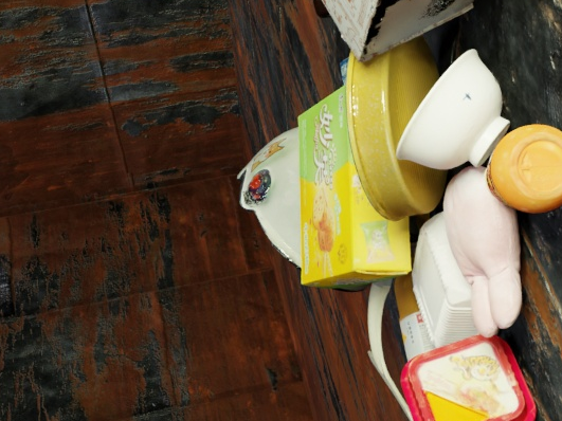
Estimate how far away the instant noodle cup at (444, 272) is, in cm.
103.5
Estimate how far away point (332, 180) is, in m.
1.056
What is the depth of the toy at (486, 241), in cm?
90.5
